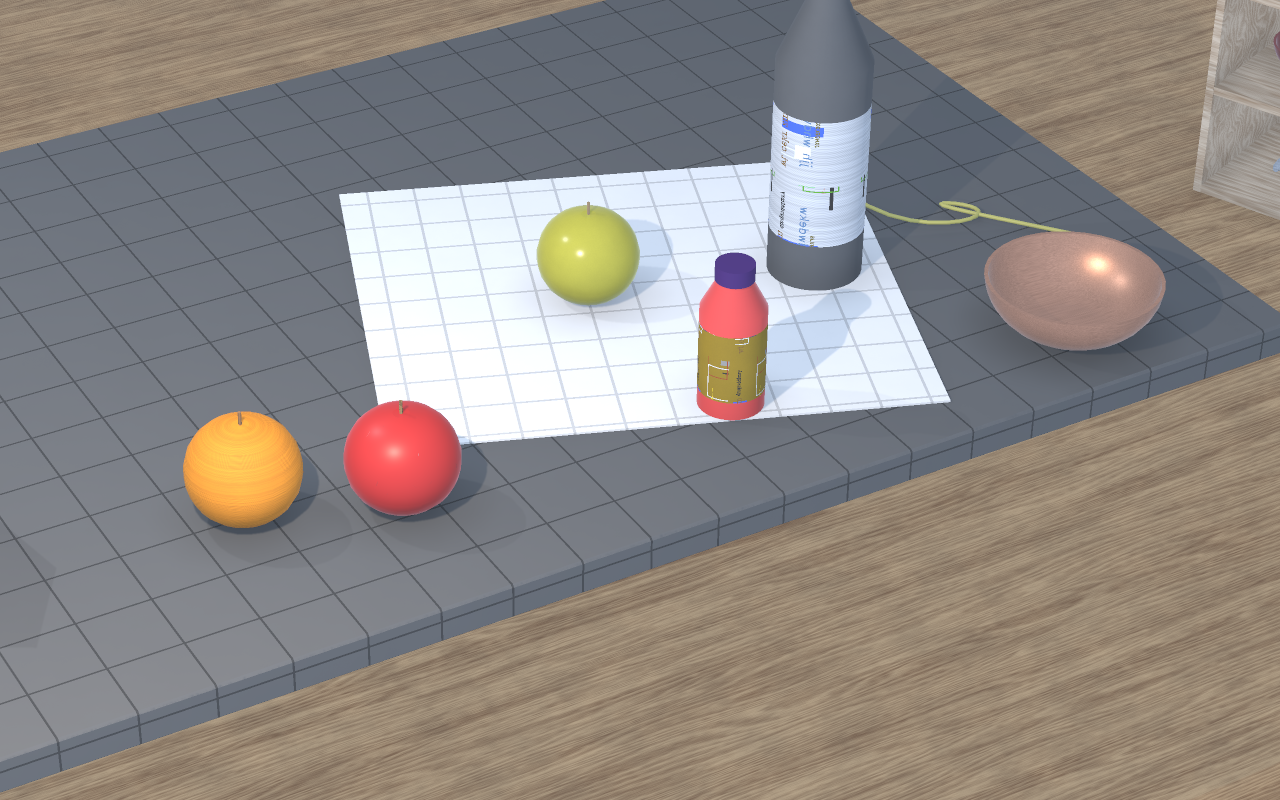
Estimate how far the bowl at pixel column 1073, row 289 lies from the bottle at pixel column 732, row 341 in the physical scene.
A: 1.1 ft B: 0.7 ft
A: 1.1 ft
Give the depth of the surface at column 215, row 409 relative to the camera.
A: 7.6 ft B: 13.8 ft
A: 7.6 ft
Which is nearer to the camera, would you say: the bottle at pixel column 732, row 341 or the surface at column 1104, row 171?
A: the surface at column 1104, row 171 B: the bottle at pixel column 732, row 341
B: the bottle at pixel column 732, row 341
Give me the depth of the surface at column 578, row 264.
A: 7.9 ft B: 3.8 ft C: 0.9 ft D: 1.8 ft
A: 7.9 ft
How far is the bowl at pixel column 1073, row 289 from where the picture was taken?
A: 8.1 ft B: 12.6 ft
A: 8.1 ft
